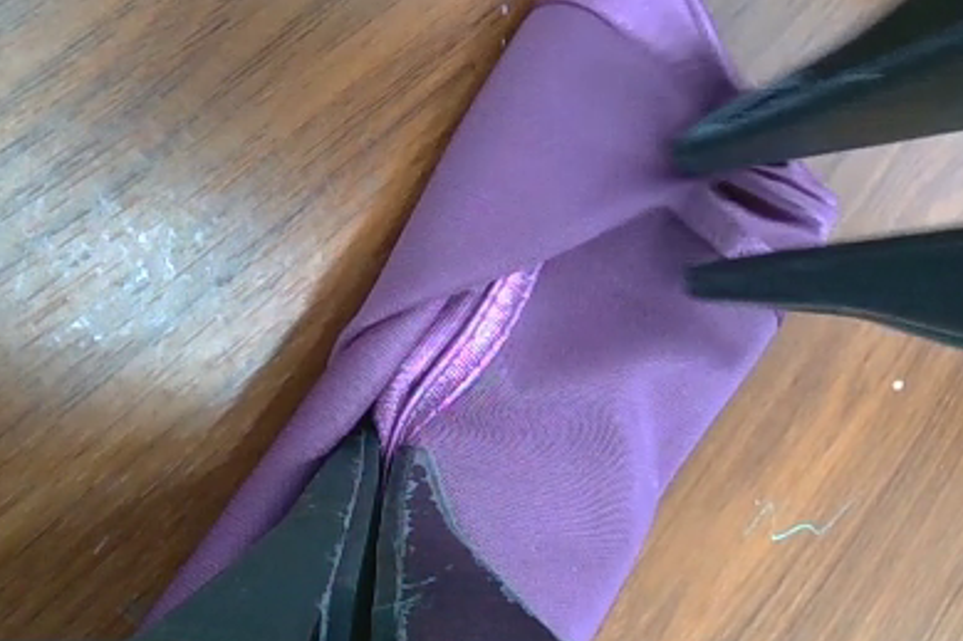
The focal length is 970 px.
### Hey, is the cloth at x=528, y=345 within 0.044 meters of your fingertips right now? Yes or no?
yes

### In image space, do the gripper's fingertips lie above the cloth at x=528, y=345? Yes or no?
no

